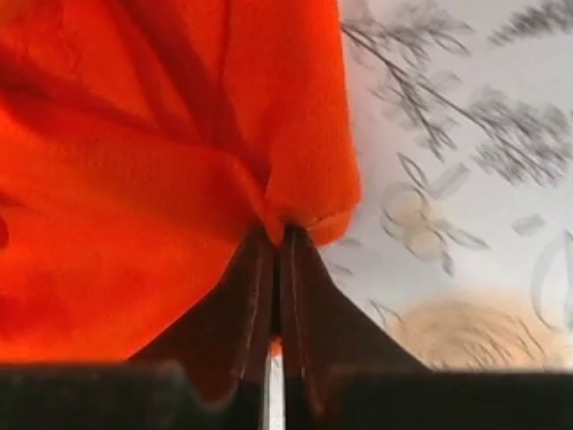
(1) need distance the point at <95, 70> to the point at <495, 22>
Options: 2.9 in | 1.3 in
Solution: 2.9 in
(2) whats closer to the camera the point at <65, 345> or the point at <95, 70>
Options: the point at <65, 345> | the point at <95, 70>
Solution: the point at <95, 70>
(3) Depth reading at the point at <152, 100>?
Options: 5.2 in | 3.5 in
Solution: 5.2 in
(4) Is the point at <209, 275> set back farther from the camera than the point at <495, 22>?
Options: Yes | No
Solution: Yes
